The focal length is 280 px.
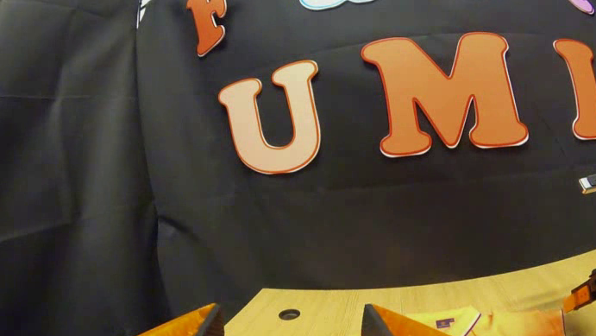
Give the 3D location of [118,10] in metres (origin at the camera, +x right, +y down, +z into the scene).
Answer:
(-0.655, -0.694, 0.706)

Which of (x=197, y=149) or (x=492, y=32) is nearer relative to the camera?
(x=492, y=32)

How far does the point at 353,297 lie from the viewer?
0.66m

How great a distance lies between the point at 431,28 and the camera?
56.2 cm

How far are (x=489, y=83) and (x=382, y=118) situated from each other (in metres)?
0.30

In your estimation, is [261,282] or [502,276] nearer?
[502,276]

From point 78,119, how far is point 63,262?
1.504 feet

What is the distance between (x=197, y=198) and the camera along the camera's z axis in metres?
0.78

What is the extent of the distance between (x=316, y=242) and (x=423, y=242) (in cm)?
28.8

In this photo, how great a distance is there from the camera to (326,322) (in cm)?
55.0

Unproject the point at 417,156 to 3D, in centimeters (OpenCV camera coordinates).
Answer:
(29.0, -3.5, 62.8)

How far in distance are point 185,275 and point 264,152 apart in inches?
20.85

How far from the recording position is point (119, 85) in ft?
2.42

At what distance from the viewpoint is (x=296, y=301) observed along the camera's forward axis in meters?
0.68

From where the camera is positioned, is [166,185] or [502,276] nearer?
[502,276]

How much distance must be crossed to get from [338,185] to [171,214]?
0.54m

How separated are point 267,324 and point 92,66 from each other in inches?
39.17

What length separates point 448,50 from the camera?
1.827 ft

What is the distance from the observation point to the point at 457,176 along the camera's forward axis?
0.61 m

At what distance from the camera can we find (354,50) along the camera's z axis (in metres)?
0.63

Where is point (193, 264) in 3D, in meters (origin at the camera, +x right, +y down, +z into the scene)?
(-0.336, 0.349, 0.791)
